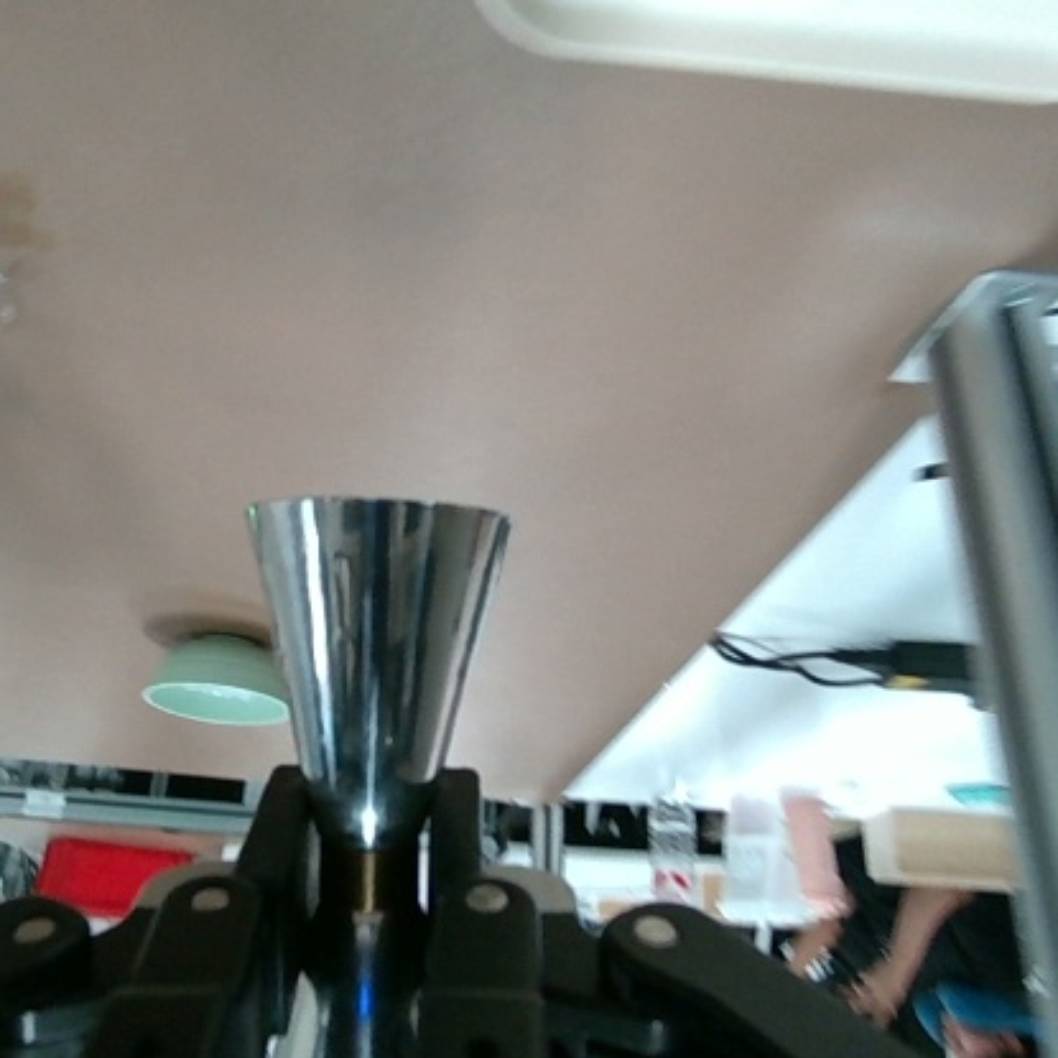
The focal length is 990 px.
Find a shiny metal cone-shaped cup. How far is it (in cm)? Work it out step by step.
Location: (378, 582)
Endpoints: (364, 850), (380, 501)
Span in the image = √((380 − 364)² + (850 − 501)²) = 349 px
Actual span ≈ 4.9 cm
Depth = focal length × actual span ÷ span in the image = 990 × 4.9 ÷ 349 = 13.9 cm
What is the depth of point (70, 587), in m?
0.81
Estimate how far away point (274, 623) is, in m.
0.15
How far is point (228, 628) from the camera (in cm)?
88.6
